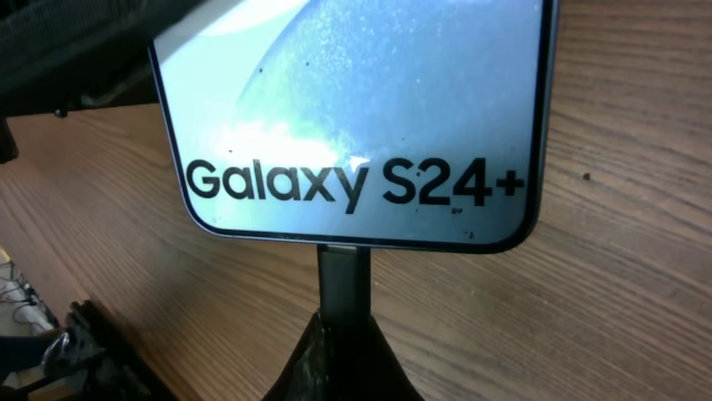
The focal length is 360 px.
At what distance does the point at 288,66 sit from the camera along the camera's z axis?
0.07m

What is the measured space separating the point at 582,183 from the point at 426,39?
20.1 centimetres

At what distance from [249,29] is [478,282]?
0.710 ft

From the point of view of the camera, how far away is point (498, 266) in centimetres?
23.1

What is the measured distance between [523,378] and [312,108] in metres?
0.23

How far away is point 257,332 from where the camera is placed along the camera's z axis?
12.34 inches

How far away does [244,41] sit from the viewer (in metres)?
0.07

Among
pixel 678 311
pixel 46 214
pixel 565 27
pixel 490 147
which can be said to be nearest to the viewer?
pixel 490 147

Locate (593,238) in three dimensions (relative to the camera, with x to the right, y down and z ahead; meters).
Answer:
(0.141, 0.023, 0.209)

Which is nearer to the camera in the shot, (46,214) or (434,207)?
(434,207)

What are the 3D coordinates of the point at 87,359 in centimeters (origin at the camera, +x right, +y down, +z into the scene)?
(-27.3, 16.5, 36.7)

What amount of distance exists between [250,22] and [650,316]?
9.51 inches

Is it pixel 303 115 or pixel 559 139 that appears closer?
pixel 303 115

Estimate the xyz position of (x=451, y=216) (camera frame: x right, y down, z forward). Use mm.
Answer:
(18, 3, 66)

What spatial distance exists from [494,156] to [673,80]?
215 millimetres

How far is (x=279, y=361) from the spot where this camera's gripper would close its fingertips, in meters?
0.24

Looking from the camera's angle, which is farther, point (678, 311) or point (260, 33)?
point (678, 311)

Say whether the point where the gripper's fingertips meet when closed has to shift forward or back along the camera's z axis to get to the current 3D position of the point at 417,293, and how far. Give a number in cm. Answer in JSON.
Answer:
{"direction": "forward", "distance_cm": 15.8}

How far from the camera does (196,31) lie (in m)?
0.07

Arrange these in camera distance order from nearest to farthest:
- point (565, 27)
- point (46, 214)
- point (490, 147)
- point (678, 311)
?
point (490, 147), point (678, 311), point (565, 27), point (46, 214)

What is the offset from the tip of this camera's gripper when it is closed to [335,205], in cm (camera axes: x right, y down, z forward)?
(-0.3, -3.4, -2.4)

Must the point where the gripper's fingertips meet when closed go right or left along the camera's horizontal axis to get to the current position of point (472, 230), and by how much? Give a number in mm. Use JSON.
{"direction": "right", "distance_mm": 22}

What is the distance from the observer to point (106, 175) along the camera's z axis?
0.45 meters

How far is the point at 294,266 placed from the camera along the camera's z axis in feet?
0.99

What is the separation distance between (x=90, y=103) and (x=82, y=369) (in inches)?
15.76

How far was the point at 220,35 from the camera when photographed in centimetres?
6.5

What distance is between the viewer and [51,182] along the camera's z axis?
50.6cm
